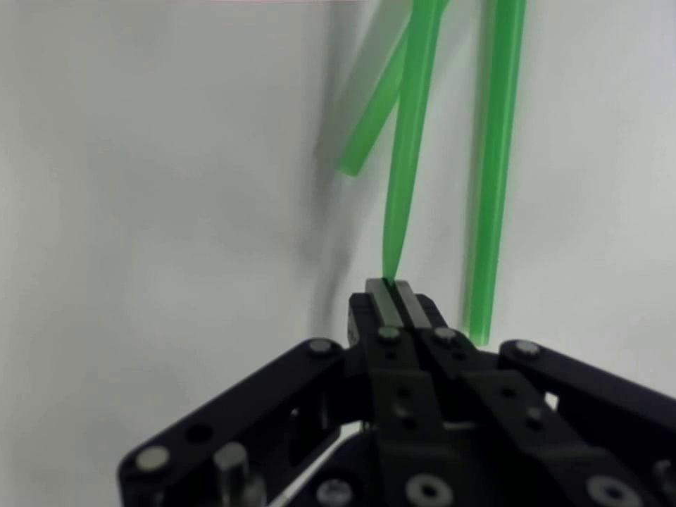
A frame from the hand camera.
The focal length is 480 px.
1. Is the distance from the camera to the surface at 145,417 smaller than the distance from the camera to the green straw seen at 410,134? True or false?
False
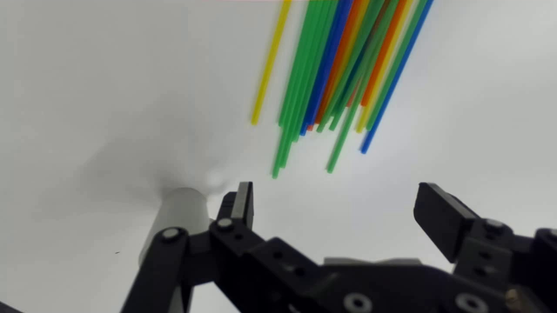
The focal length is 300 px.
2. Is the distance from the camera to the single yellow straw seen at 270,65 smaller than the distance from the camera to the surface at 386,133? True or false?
True
